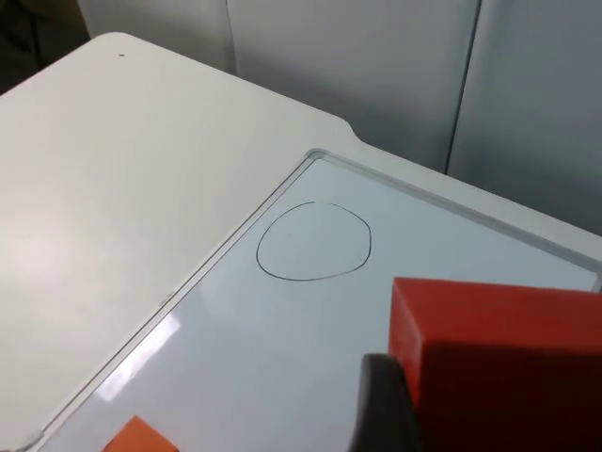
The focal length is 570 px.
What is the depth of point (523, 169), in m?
0.753
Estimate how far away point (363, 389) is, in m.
0.102
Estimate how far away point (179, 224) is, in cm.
70.4
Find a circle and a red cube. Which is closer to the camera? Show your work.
Circle: pixel (316, 241), depth: about 67.1 cm
Red cube: pixel (499, 330), depth: about 9.9 cm
Compare the depths: 9.9 < 67.1
Closer: red cube
